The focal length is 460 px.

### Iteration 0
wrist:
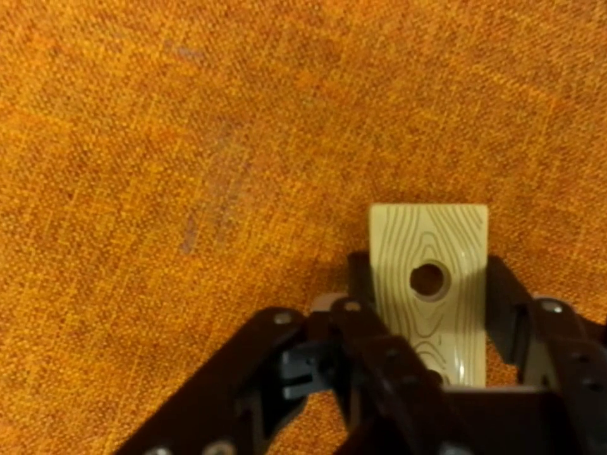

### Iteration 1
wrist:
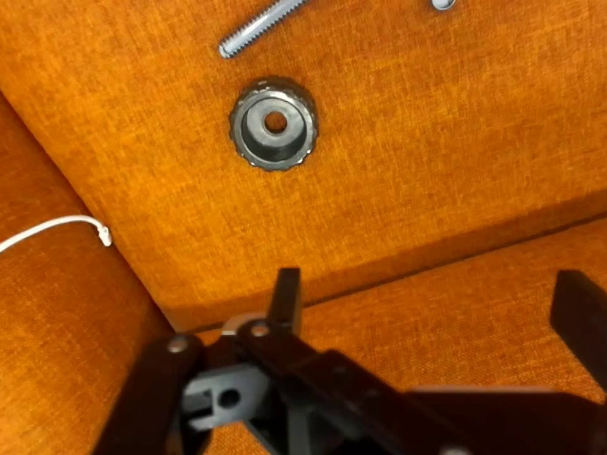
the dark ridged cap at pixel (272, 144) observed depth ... 34 cm
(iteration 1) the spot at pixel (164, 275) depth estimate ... 42 cm
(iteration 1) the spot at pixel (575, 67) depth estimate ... 31 cm
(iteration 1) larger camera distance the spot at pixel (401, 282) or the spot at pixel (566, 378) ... the spot at pixel (401, 282)
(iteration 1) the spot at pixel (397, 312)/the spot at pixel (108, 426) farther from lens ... the spot at pixel (397, 312)
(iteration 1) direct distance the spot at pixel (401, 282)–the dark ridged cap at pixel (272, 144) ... 16 cm
